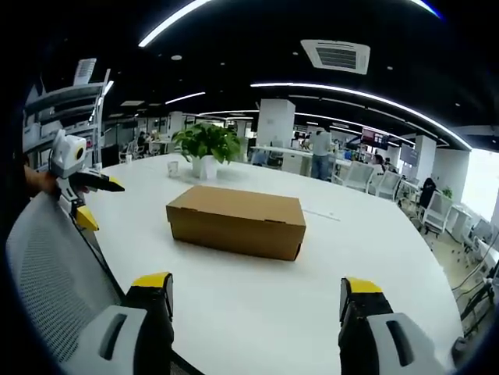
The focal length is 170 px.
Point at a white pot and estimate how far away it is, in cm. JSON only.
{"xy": [205, 167], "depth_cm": 83.1}
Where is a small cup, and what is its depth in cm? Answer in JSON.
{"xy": [172, 164], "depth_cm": 82.9}
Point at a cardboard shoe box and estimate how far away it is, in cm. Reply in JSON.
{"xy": [239, 222], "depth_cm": 31.4}
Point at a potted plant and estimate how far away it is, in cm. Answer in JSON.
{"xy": [208, 144], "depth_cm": 76.6}
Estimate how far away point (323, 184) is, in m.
0.997
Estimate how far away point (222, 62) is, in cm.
260.9
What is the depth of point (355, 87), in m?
2.731
